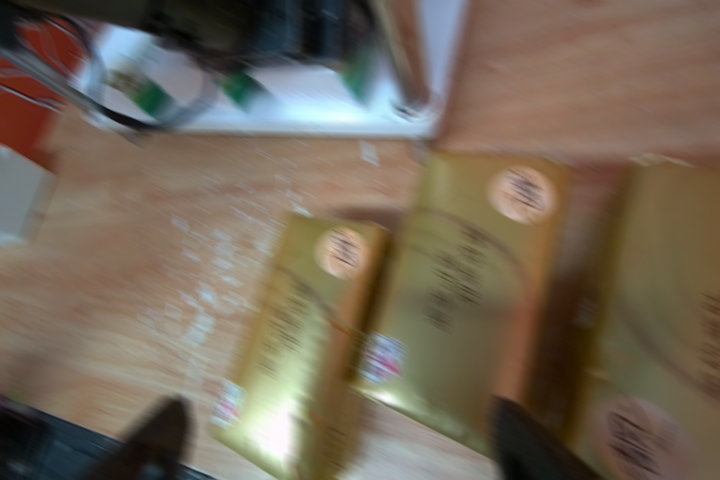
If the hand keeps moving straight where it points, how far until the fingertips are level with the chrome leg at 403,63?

Approximately 15.9 cm

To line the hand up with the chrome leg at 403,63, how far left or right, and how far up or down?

Right: 3.6 cm / up: 9.7 cm

